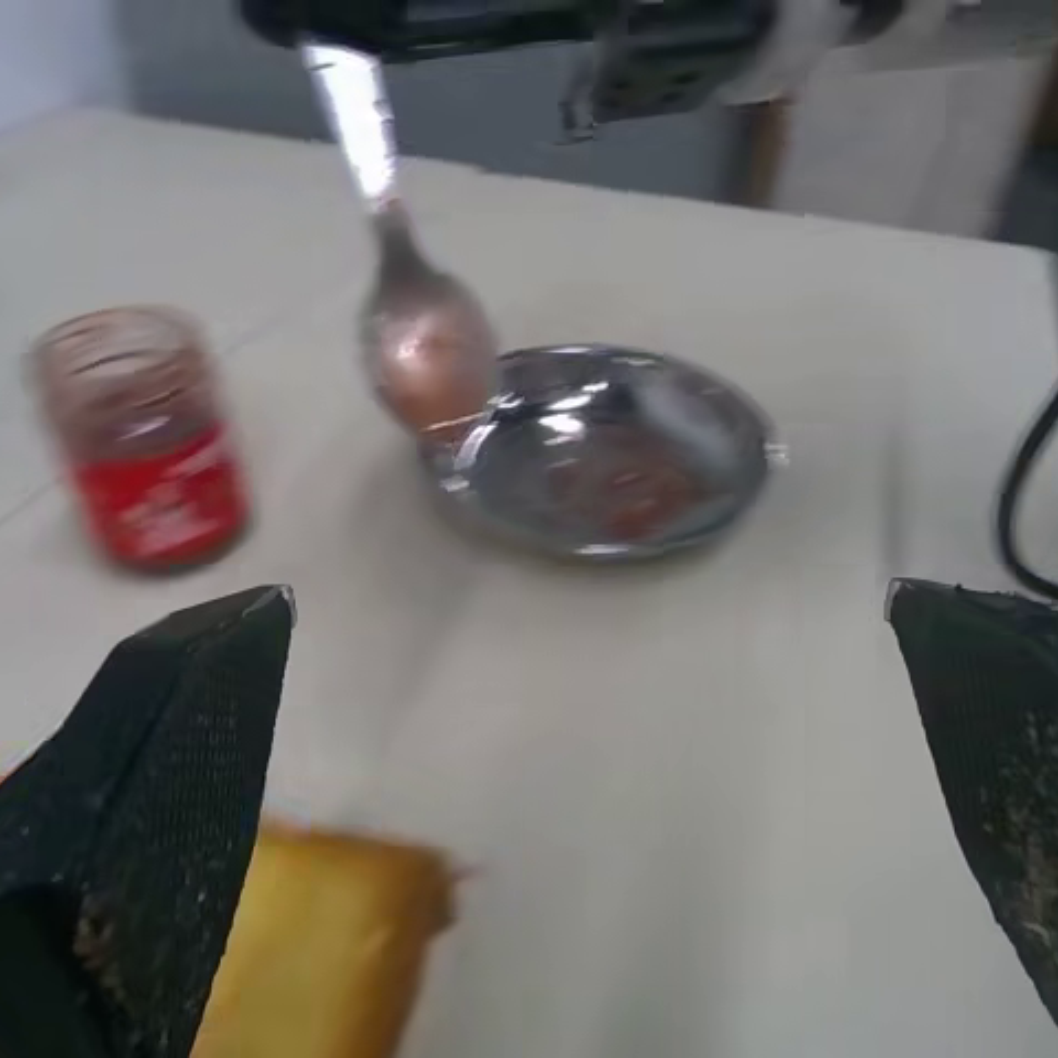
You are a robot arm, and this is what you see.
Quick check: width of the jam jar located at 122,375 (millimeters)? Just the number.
51

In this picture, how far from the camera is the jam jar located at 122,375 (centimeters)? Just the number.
26.8

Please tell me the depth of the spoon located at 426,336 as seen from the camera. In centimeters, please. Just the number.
19.2

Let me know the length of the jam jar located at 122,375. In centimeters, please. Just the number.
8.8

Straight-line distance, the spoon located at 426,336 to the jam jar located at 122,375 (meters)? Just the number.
0.128

